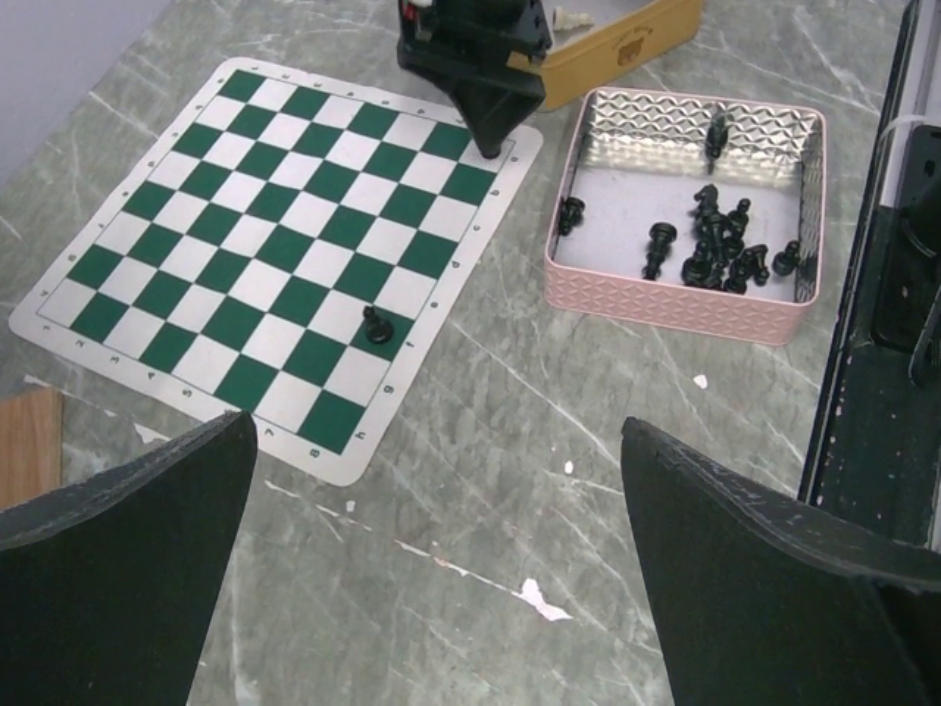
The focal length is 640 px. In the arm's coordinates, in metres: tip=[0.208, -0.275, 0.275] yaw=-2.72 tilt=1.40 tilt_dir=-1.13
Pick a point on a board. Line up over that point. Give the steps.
Board: at (309, 205)
Going straight down, the gripper lands at: (505, 603)
Gap right in the picture ~ -0.153 m
Gap up in the picture ~ 0.312 m
Picture right, in the arm's axes = (cos(yaw), sin(yaw)) = (cos(-2.72), sin(-2.72)) = (-0.912, -0.409)
Picture up, in the arm's axes = (-sin(yaw), cos(yaw)) = (0.409, -0.912)
Move = gap right * picture right + gap up * picture up = -0.153 * (-0.912, -0.409) + 0.312 * (0.409, -0.912) = (0.267, -0.222) m
New position = tip + move = (0.208, -0.275) + (0.267, -0.222) = (0.475, -0.497) m
Length of the move = sqrt(0.267**2 + (-0.222)**2) = 0.347 m
Lined up already (within 0.02 m)? 0.347 >= 0.02, so no
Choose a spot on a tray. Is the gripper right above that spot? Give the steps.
Tray: at (634, 172)
Going straight down, the gripper lands at: (505, 603)
Gap right in the picture ~ 0.112 m
Gap up in the picture ~ 0.317 m
Picture right, in the arm's axes = (cos(yaw), sin(yaw)) = (cos(-2.72), sin(-2.72)) = (-0.912, -0.409)
Picture up, in the arm's axes = (-sin(yaw), cos(yaw)) = (0.409, -0.912)
Move = gap right * picture right + gap up * picture up = 0.112 * (-0.912, -0.409) + 0.317 * (0.409, -0.912) = (0.028, -0.335) m
New position = tip + move = (0.208, -0.275) + (0.028, -0.335) = (0.236, -0.610) m
Length of the move = sqrt(0.028**2 + (-0.335)**2) = 0.336 m
Lined up (within 0.02 m)? 0.336 >= 0.02, so no
